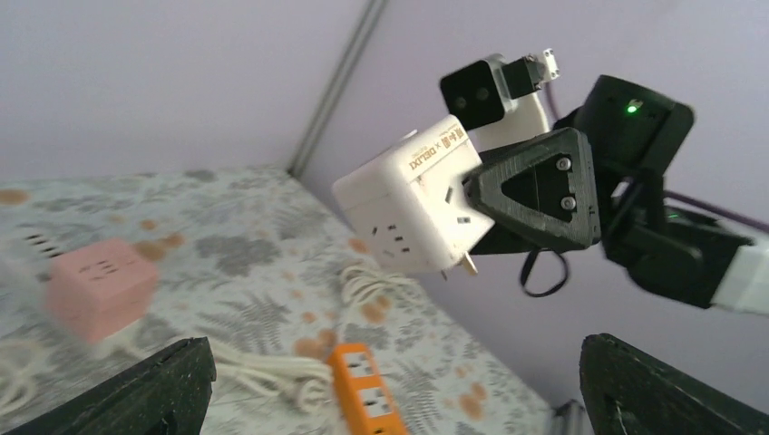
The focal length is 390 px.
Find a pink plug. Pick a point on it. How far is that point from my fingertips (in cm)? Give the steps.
Where the fingertips would meet: at (393, 358), depth ≈ 9.5 cm
Pink plug: at (102, 283), depth ≈ 32.8 cm
Ahead = object depth - fingertip depth = 32.8 - 9.5 = 23.3 cm
Right of the fingertips ≈ -24.1 cm
Down from the fingertips ≈ 2.2 cm
Distance = √(ahead² + right² + down²) = √(23.3² + (-24.1)² + 2.2²) = 33.6 cm
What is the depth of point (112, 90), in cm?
49.3
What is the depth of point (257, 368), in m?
0.406
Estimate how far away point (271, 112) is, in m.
0.741
